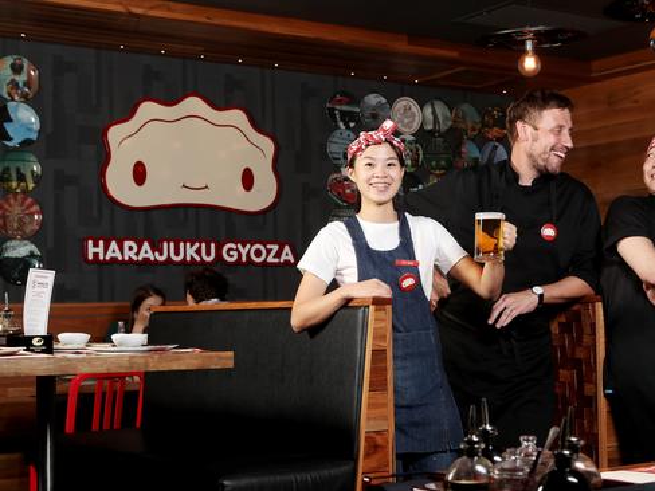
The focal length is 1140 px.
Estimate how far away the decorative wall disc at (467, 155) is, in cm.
1036.7
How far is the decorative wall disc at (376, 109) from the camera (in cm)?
987.5
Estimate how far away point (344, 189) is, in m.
9.625
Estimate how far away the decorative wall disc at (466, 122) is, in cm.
1040.6
